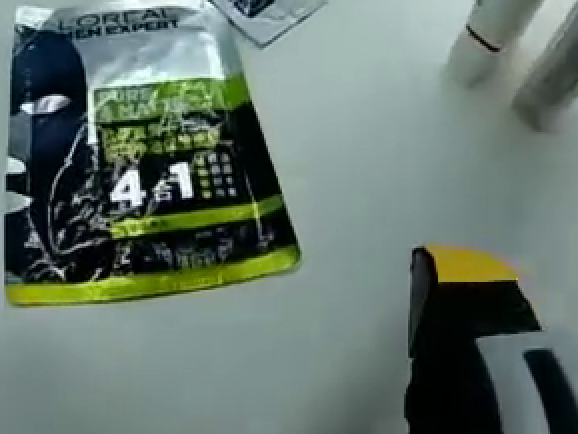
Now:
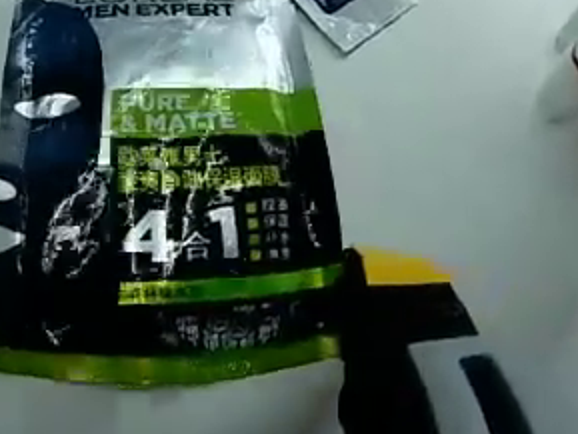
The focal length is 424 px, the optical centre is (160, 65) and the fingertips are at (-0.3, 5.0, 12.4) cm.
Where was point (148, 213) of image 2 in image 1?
[126, 173]
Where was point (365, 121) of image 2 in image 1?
[285, 95]
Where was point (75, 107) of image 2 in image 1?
[66, 103]
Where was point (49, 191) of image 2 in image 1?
[49, 165]
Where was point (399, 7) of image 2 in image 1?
[309, 5]
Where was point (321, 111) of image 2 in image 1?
[249, 90]
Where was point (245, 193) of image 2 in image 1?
[195, 152]
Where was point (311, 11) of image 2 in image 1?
[235, 17]
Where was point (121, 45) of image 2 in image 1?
[96, 57]
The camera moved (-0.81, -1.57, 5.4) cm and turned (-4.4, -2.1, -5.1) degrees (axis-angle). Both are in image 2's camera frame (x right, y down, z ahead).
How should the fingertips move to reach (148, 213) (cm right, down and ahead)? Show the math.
Match in image 1: (126, 173)
Lens distortion: small
Without the rotation = (126, 173) rotated by (4.4, 2.1, 5.1) degrees = (134, 136)
Parallax in y = 136 - 213 = -77 px
Pixels from centre = 136 - 65 = 71 px
Depth = (focal length · move down - pixels from centre · move ahead) / parallax = (424 · (-1.57) - 71 · 5.4) / (-77) = (-665.68 - 383.4) / (-77) = -1049.08 / (-77) = 13.6 cm
Right of the camera ≈ -0.4 cm
Down from the camera ≈ 5.0 cm
Offset = (right, down, depth) - fingertips = (-0.4, 5.0, 13.6) - (-0.3, 5.0, 12.4) = (-0.1, 0.0, 1.2) cm
Between the fingers? maybe
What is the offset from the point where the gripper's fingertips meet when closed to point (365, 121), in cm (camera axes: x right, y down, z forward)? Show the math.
Match in image 1: (285, 95)
Lens distortion: too large to triangulate
Depth ≈ 14.6 cm
Right of the camera ≈ 7.7 cm
Down from the camera ≈ 2.1 cm
Offset = (right, down, depth) - fingertips = (7.7, 2.1, 14.6) - (-0.3, 5.0, 12.4) = (8.0, -2.9, 2.2) cm
Between the fingers? no
